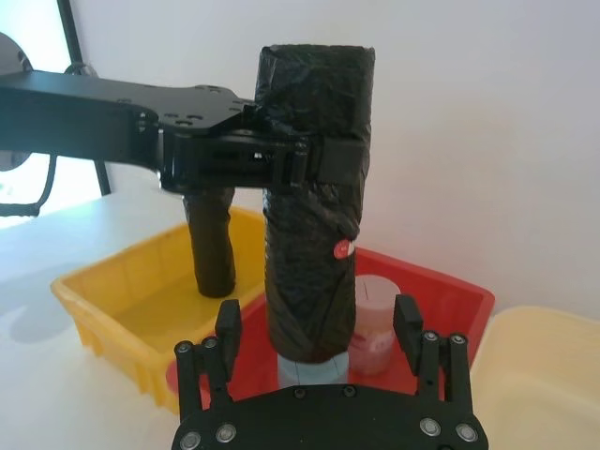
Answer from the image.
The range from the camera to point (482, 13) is 341 millimetres.
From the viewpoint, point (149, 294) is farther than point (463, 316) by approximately 87 millimetres.
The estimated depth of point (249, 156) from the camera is 135 millimetres.
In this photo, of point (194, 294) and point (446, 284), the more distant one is point (194, 294).
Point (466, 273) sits 433 millimetres from the camera.
